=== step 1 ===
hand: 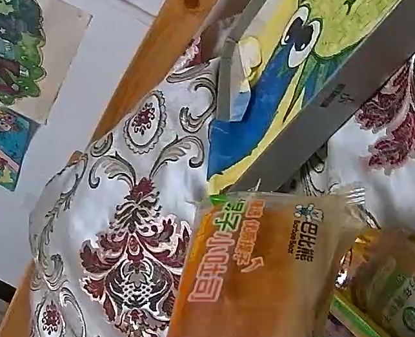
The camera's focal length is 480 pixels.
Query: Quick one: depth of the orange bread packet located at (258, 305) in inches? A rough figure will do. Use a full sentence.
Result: Looking through the camera, the orange bread packet located at (258, 305) is about 5 in away.
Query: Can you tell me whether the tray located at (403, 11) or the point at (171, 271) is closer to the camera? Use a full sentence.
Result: In this photo, of the tray located at (403, 11) and the point at (171, 271), the one closer to the camera is the tray located at (403, 11).
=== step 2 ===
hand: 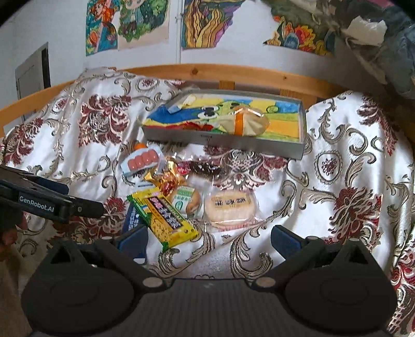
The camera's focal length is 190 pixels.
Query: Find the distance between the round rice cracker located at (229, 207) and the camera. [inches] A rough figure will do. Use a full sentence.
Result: The camera is separated from the round rice cracker located at (229, 207) by 11 in.
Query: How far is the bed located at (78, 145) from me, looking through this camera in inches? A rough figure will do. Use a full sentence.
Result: The estimated depth of the bed located at (78, 145) from the camera is 14 in.
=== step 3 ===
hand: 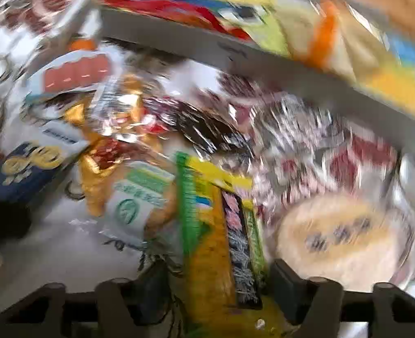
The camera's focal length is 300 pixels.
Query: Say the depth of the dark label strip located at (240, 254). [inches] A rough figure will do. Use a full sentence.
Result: From the viewpoint of this photo, the dark label strip located at (240, 254) is 5 in away.
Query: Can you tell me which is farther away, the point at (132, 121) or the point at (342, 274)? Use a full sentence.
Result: Comparing the point at (342, 274) and the point at (132, 121), the more distant object is the point at (132, 121).
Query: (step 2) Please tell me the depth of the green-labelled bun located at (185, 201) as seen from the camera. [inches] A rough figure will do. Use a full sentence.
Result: The camera depth at the green-labelled bun located at (185, 201) is 11 in.
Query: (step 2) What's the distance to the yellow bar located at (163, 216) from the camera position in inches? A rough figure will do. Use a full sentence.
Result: The estimated depth of the yellow bar located at (163, 216) from the camera is 10 in.
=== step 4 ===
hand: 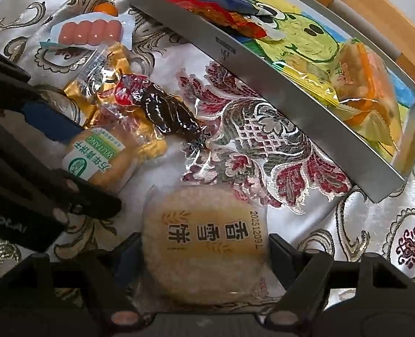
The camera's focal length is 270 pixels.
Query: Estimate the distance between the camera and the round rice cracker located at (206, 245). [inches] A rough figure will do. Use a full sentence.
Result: By my estimate, the round rice cracker located at (206, 245) is 5 in from the camera.
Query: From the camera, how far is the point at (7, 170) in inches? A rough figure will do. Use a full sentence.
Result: Looking through the camera, the point at (7, 170) is about 3 in away.
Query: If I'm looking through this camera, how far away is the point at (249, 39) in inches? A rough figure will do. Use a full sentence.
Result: Looking through the camera, the point at (249, 39) is about 11 in away.
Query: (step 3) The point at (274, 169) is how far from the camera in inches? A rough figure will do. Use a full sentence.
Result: The camera sees the point at (274, 169) at a depth of 8 in.
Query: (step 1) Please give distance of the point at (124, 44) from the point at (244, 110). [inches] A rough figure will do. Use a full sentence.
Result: A string stretched from the point at (124, 44) to the point at (244, 110) would measure 12 in.
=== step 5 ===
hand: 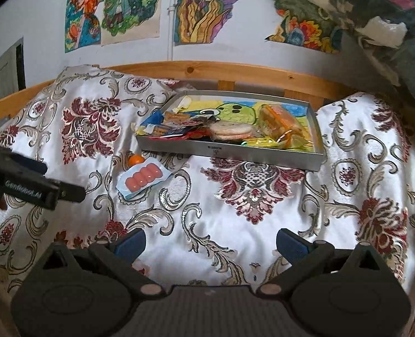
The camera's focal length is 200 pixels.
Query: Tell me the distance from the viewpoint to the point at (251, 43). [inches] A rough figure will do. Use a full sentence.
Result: The camera sees the point at (251, 43) at a depth of 21 in.
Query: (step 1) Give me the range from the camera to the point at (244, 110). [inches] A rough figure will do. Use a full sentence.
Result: The distance between the lens and the point at (244, 110) is 19 in.
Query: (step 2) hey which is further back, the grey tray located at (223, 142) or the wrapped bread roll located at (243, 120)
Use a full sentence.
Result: As for the grey tray located at (223, 142) and the wrapped bread roll located at (243, 120), the farther away is the grey tray.
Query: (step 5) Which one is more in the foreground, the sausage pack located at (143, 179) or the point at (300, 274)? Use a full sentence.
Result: Of the sausage pack located at (143, 179) and the point at (300, 274), the one in front from the camera's view is the point at (300, 274).
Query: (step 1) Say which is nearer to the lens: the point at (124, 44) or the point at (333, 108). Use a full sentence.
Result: Between the point at (124, 44) and the point at (333, 108), the one that comes first in depth is the point at (333, 108).
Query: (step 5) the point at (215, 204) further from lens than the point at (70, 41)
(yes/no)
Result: No
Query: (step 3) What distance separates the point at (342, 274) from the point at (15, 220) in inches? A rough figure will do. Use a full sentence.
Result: Taking depth into account, the point at (342, 274) and the point at (15, 220) are 7 in apart.
